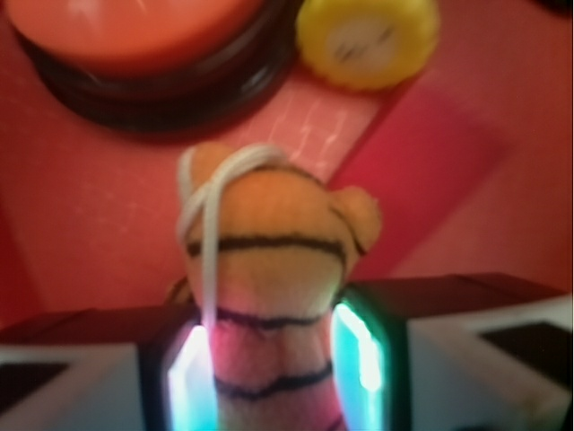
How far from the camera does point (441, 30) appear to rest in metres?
0.093

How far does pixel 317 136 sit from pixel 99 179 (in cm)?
7.3

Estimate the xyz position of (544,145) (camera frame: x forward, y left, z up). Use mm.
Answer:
(93, -95, 26)

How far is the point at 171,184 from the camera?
3.74 inches

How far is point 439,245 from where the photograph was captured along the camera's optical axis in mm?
93

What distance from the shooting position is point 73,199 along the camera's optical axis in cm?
9.5

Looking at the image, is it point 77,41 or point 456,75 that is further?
point 456,75

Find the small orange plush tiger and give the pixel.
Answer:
[274, 295]

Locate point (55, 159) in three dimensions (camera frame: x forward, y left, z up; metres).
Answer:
(0.095, 0.073, 0.020)

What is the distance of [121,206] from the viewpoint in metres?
0.095

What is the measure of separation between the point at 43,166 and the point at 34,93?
0.085 ft

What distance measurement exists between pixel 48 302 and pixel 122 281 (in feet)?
0.089

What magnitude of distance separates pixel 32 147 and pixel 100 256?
0.044 metres

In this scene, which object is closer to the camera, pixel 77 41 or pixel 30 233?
pixel 77 41

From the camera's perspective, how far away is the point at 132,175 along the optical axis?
3.75 inches

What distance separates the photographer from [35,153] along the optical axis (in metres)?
0.095

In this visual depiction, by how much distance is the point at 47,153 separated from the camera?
0.312 ft
